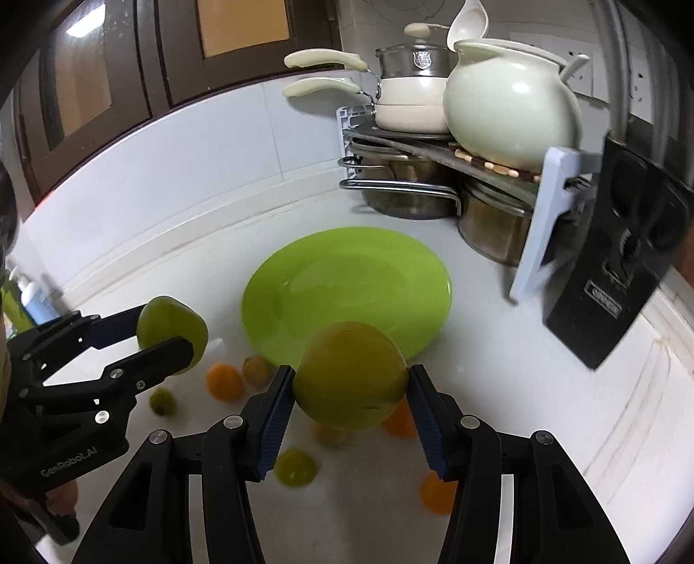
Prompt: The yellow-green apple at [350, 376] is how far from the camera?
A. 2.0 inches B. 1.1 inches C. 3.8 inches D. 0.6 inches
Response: C

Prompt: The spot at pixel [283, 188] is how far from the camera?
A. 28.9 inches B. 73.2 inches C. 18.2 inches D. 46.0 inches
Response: C

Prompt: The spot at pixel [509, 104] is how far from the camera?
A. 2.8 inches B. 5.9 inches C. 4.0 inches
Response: B

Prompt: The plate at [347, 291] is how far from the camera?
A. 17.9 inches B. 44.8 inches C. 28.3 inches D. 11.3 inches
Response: D

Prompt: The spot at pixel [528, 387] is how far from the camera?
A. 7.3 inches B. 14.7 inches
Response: A

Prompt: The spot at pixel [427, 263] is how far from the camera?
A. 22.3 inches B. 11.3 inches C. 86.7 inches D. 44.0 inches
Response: B

